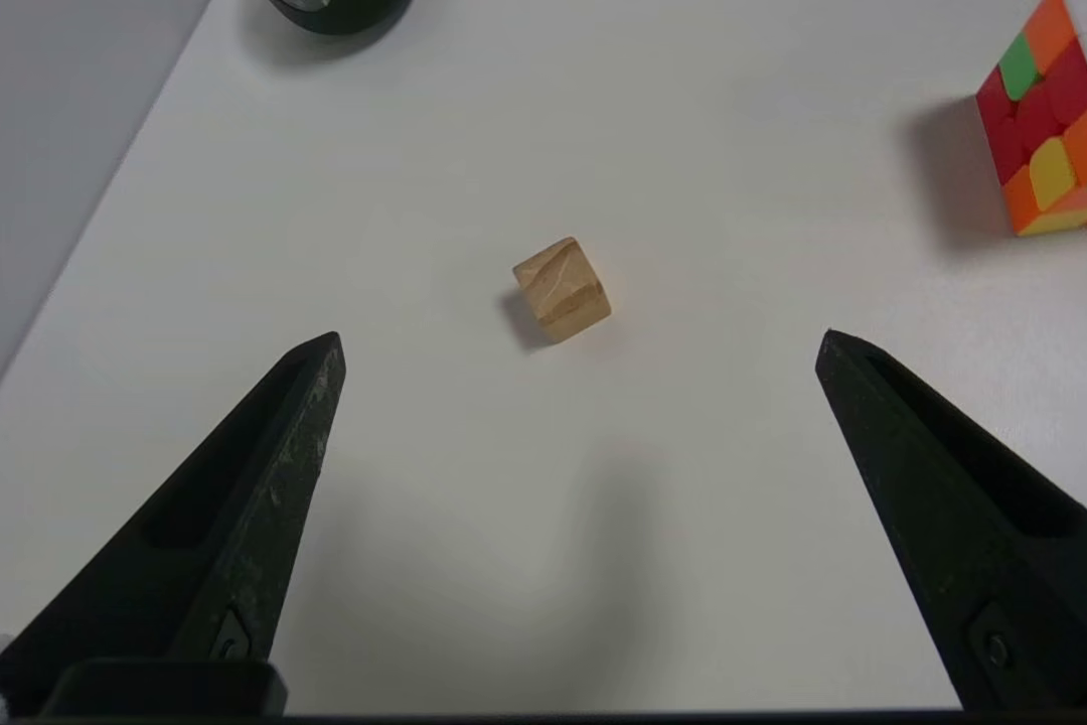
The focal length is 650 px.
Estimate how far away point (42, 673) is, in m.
0.060
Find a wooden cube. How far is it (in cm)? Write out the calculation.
Location: (562, 290)
Opposite edges: (539, 253), (583, 331)
Size in pixels = sqrt((583 - 539)^2 + (331 - 253)^2) = 90 px
Real size: about 3.3 cm
Depth = focal length * real size / size in pixels = 650 * 3.3 / 90 = 23.8 cm
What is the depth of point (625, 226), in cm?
25.0
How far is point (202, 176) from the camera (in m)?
0.309
